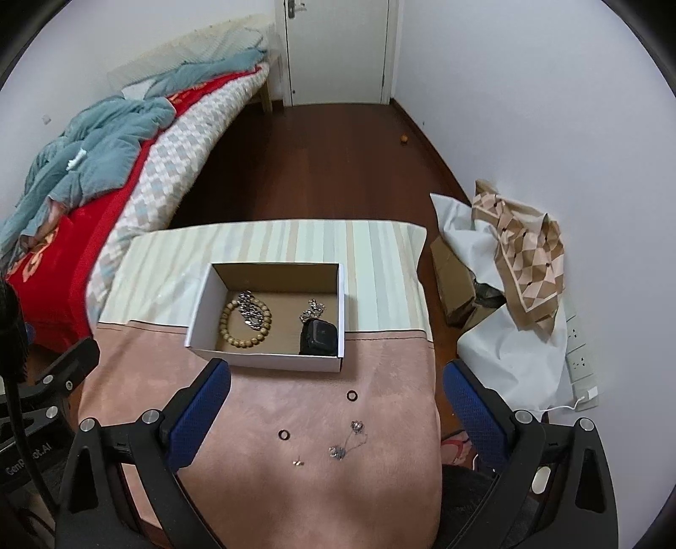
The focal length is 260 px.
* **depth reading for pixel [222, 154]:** 1.410 metres
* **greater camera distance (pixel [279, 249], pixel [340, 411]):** pixel [279, 249]
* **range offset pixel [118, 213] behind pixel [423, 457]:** 0.183 metres
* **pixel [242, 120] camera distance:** 1.730 metres
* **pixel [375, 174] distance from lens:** 1.272 metres
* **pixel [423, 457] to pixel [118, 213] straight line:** 0.757 metres
